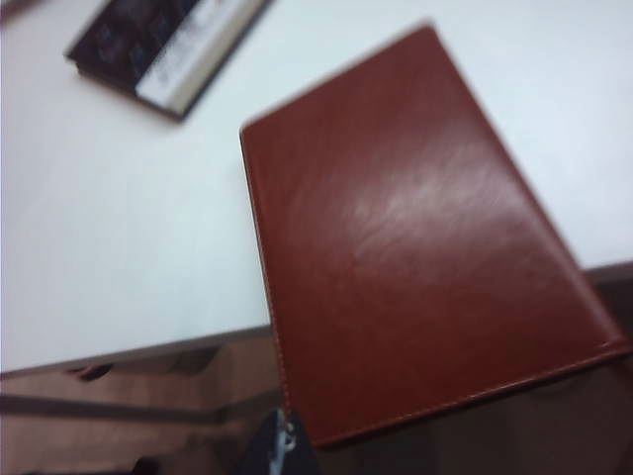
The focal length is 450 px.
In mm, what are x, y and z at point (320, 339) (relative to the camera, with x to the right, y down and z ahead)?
(-1, 52, 226)

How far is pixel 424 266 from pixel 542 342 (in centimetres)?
5.9

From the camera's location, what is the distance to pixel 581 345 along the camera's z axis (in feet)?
0.57

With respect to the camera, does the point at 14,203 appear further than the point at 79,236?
Yes

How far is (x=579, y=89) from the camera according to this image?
238 millimetres

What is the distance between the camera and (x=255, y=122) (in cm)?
31.5

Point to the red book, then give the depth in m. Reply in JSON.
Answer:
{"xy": [415, 247], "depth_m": 0.221}

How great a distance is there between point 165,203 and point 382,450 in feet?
2.58

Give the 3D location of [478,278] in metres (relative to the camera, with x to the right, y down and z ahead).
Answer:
(0.070, 0.019, 0.202)

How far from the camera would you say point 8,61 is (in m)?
0.68

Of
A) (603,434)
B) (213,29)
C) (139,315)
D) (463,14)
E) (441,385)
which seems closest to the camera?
(441,385)

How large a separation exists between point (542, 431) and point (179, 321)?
2.551 feet

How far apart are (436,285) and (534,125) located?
107 millimetres

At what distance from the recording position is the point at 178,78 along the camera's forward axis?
0.38m

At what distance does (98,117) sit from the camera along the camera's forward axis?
1.554ft

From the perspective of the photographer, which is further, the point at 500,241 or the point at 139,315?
the point at 139,315

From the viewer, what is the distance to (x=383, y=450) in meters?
0.94

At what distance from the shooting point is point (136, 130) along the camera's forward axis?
1.402 ft
